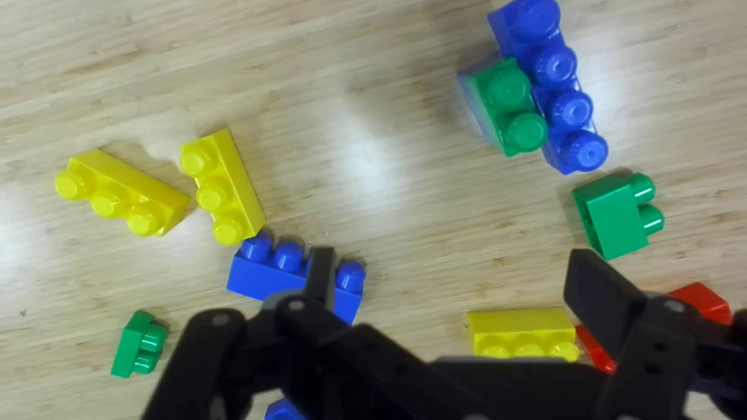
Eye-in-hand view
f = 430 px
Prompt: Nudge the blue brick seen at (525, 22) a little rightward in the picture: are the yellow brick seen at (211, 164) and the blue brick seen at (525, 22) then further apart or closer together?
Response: Further apart.

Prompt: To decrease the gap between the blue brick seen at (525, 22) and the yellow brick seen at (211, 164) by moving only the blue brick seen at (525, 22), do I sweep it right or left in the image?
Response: Left.

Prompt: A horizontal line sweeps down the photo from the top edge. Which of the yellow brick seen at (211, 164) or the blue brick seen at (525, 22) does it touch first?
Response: The blue brick.

